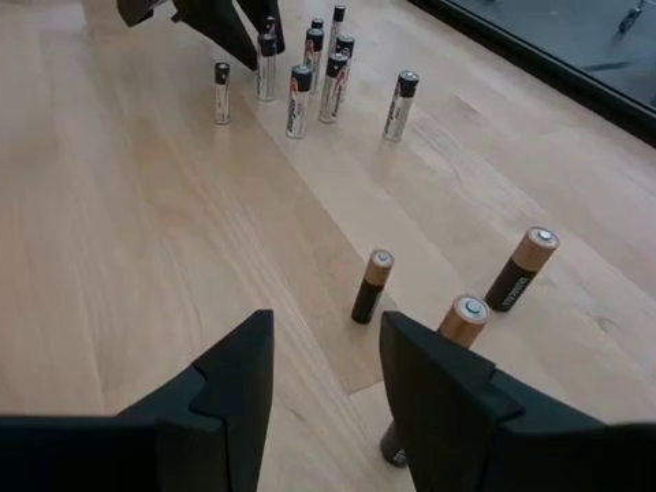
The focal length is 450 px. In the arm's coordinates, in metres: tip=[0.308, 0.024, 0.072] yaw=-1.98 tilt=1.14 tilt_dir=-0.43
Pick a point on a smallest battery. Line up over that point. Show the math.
Smallest battery: pixel (223, 69)
Spot straight below the gripper: (311, 451)
Error right in the image ≈ -0.053 m
Error up in the image ≈ 0.225 m
Image right, in the arm's axes = (cos(yaw), sin(yaw)) = (cos(-1.98), sin(-1.98)) = (-0.398, -0.917)
Image up, in the arm's axes = (-sin(yaw), cos(yaw)) = (0.917, -0.398)
Move = error right × image right + error up × image up = -0.053 × (-0.398, -0.917) + 0.225 × (0.917, -0.398) = (0.227, -0.041) m
Goal = tip + move = (0.308, 0.024) + (0.227, -0.041) = (0.535, -0.017) m
Distance to move = √(0.227² + (-0.041)²) = 0.231 m
Lined up to begin with (within 0.02 m)? 0.231 ≥ 0.02, so no
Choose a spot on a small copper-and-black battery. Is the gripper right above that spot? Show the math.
Small copper-and-black battery: pixel (463, 323)
Spot straight below the gripper: (311, 451)
Error right in the image ≈ 0.053 m
Error up in the image ≈ 0.029 m
Image right, in the arm's axes = (cos(yaw), sin(yaw)) = (cos(-1.98), sin(-1.98)) = (-0.398, -0.917)
Image up, in the arm's axes = (-sin(yaw), cos(yaw)) = (0.917, -0.398)
Move = error right × image right + error up × image up = 0.053 × (-0.398, -0.917) + 0.029 × (0.917, -0.398) = (0.005, -0.060) m
Goal = tip + move = (0.308, 0.024) + (0.005, -0.060) = (0.313, -0.036) m
Distance to move = √(0.005² + (-0.060)²) = 0.060 m
Lined up (within 0.02 m)? 0.060 ≥ 0.02, so no
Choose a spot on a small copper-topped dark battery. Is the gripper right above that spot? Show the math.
Small copper-topped dark battery: pixel (381, 261)
Spot straight below the gripper: (311, 451)
Error right in the image ≈ 0.027 m
Error up in the image ≈ 0.061 m
Image right, in the arm's axes = (cos(yaw), sin(yaw)) = (cos(-1.98), sin(-1.98)) = (-0.398, -0.917)
Image up, in the arm's axes = (-sin(yaw), cos(yaw)) = (0.917, -0.398)
Move = error right × image right + error up × image up = 0.027 × (-0.398, -0.917) + 0.061 × (0.917, -0.398) = (0.045, -0.049) m
Goal = tip + move = (0.308, 0.024) + (0.045, -0.049) = (0.353, -0.025) m
Distance to move = √(0.045² + (-0.049)²) = 0.067 m
Lined up (within 0.02 m)? 0.067 ≥ 0.02, so no
